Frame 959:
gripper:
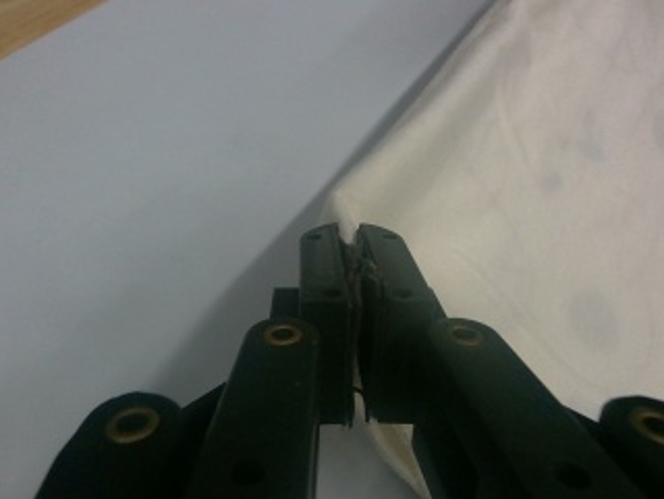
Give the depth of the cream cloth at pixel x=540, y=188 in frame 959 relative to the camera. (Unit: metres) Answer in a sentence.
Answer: From where the picture was taken, the cream cloth at pixel x=540, y=188 in frame 959 is about 0.192 meters away.
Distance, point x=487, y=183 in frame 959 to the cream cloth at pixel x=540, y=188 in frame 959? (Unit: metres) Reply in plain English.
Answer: Straight-line distance, point x=487, y=183 in frame 959 to the cream cloth at pixel x=540, y=188 in frame 959: 0.025 meters.
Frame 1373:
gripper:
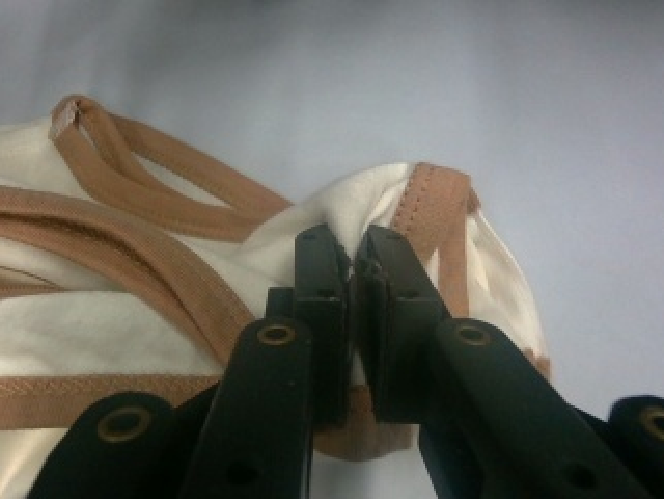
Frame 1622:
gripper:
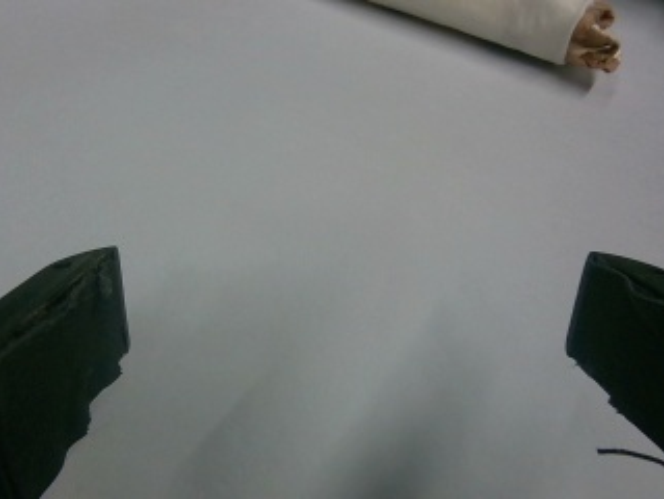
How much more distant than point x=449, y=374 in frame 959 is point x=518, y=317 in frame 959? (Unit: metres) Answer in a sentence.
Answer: The depth gap between point x=449, y=374 in frame 959 and the farther point x=518, y=317 in frame 959 is 0.096 meters.
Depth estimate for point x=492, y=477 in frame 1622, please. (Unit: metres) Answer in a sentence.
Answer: The z-distance from the camera to point x=492, y=477 in frame 1622 is 0.121 meters.
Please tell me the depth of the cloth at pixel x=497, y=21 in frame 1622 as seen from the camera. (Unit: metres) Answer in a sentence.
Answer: Measured from the camera, the cloth at pixel x=497, y=21 in frame 1622 is 0.255 meters away.
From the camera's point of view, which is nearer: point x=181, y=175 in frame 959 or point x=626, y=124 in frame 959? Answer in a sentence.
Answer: Of point x=181, y=175 in frame 959 and point x=626, y=124 in frame 959, the lower depth value goes to point x=181, y=175 in frame 959.
